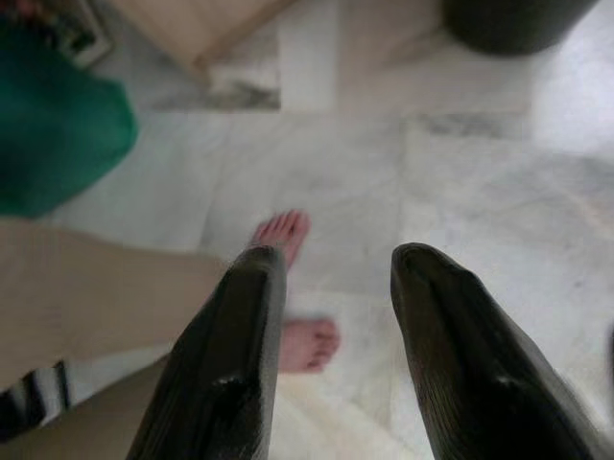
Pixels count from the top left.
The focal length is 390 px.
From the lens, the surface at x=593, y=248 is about 59.3 cm away.
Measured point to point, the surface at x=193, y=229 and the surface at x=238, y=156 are 17.5 cm apart.
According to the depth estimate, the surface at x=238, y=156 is 77.3 cm from the camera.
